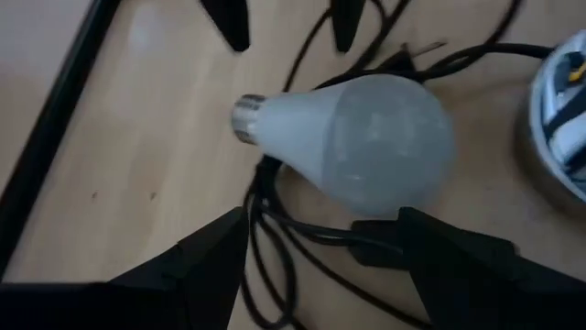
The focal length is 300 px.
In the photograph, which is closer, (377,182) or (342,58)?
(377,182)

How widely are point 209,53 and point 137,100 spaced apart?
91 mm

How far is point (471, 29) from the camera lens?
165 millimetres

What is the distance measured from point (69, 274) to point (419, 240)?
28.3 centimetres

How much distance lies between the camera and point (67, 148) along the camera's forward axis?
31.2 cm

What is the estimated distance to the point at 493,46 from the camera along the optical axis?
15.1 centimetres

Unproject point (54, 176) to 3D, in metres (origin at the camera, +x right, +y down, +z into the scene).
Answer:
(-0.251, 0.010, 0.305)

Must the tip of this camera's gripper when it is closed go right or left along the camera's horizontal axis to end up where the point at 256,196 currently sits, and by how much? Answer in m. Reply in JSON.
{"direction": "left", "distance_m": 0.034}

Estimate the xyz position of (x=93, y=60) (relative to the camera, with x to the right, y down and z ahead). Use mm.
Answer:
(-239, -127, 348)

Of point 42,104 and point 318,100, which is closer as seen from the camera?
point 318,100

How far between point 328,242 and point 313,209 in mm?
25

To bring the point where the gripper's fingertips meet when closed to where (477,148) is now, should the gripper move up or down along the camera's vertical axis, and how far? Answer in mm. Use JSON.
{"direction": "up", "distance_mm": 29}

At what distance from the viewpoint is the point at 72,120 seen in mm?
325

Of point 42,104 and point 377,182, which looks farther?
point 42,104

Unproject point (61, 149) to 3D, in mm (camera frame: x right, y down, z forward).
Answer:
(-251, -18, 315)

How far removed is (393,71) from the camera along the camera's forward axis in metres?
0.167

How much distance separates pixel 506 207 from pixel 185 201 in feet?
0.664

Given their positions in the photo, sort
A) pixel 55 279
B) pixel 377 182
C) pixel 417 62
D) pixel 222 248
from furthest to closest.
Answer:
pixel 55 279
pixel 417 62
pixel 377 182
pixel 222 248

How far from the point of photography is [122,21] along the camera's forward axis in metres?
0.351

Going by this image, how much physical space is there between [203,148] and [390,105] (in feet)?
0.525

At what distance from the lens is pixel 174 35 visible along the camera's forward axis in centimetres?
28.7

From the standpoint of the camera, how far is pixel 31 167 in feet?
1.003

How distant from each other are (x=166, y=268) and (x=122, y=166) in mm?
247

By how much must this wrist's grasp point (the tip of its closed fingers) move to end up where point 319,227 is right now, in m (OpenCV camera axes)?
(0.002, 0.012, 0.043)

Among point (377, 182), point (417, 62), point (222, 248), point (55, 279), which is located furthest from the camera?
point (55, 279)

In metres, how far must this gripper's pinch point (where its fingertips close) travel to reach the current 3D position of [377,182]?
0.030

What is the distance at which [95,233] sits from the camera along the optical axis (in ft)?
0.827
